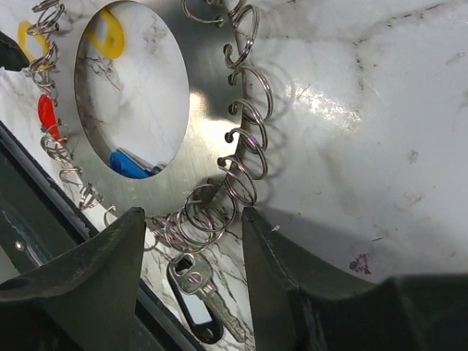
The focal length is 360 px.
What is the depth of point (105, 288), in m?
0.092
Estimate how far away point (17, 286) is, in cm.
7.3
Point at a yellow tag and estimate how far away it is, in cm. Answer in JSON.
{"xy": [110, 47], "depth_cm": 19.2}
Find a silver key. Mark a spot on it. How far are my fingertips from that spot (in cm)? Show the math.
Where the fingertips would meet: pixel (191, 215), depth ≈ 14.9 cm
Silver key: pixel (190, 272), depth ≈ 19.0 cm
Forward = object depth - fingertip depth = 19.0 - 14.9 = 4.1 cm
Right of the fingertips ≈ -0.2 cm
Down from the fingertips ≈ 3.5 cm
Total distance = √(forward² + right² + down²) = √(4.1² + (-0.2)² + 3.5²) = 5.4 cm
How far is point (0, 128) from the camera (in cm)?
34.0
